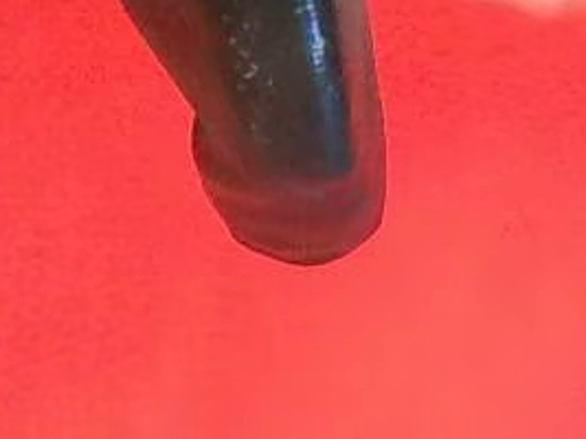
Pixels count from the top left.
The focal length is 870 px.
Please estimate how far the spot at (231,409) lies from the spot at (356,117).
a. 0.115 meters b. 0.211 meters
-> b
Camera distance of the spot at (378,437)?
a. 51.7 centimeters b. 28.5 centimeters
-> b
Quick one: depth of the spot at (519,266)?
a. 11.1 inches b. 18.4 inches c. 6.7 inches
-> a
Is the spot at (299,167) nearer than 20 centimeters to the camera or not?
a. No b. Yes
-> b
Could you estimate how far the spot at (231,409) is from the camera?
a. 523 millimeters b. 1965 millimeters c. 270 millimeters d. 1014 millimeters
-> c
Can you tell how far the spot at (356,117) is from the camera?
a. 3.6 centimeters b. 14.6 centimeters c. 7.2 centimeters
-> c
